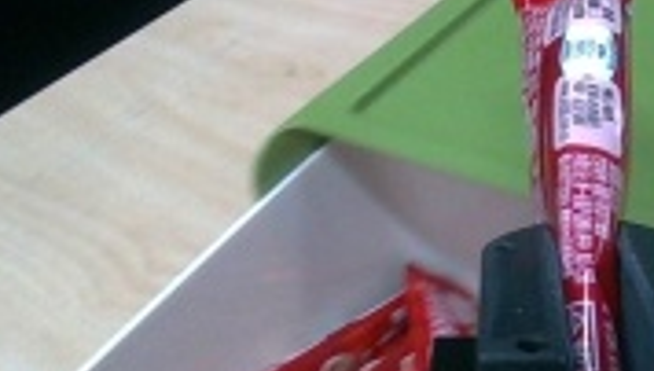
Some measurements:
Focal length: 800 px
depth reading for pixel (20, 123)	525 millimeters
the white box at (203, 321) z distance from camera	211 millimeters
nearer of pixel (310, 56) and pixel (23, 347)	pixel (23, 347)
